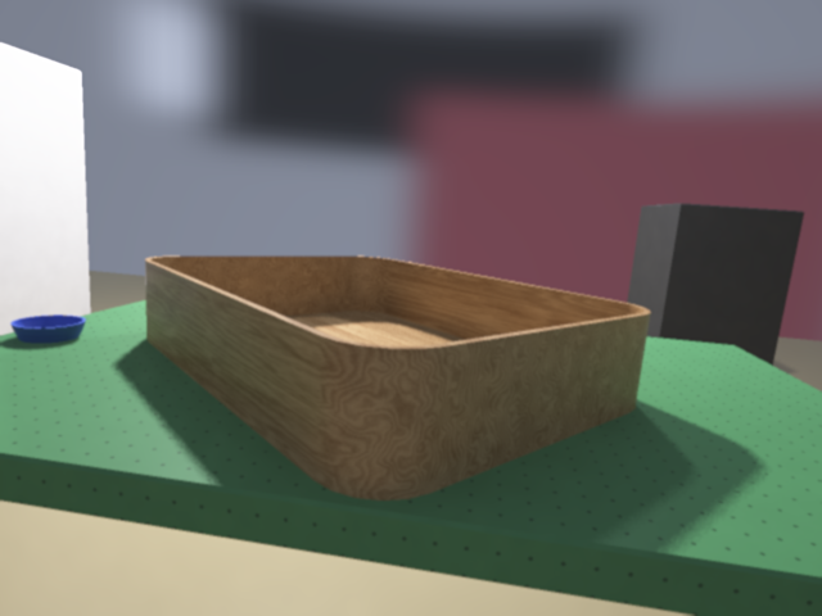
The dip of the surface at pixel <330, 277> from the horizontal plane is 90°.
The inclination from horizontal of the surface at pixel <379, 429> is 90°.
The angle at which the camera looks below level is 10°.
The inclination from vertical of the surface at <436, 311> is 0°.
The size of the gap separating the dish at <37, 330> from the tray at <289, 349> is 5 centimetres.
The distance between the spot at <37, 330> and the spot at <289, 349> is 33 centimetres.
